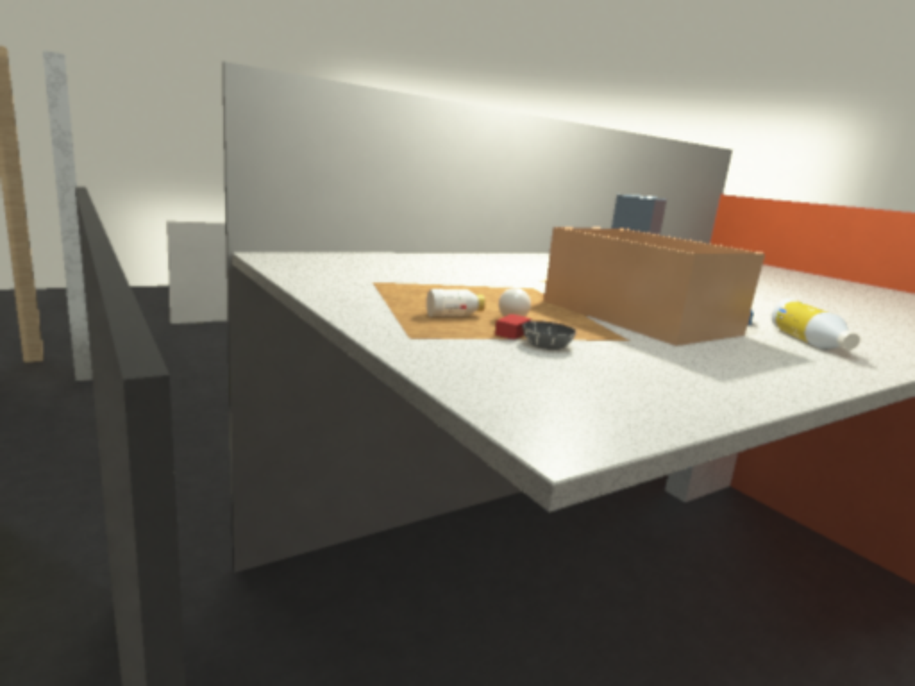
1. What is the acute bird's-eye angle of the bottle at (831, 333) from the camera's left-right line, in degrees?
87°
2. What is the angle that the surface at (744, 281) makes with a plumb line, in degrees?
0°
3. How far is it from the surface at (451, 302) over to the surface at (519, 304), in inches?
4.5 inches
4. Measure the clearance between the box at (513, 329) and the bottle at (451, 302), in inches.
2.6 inches
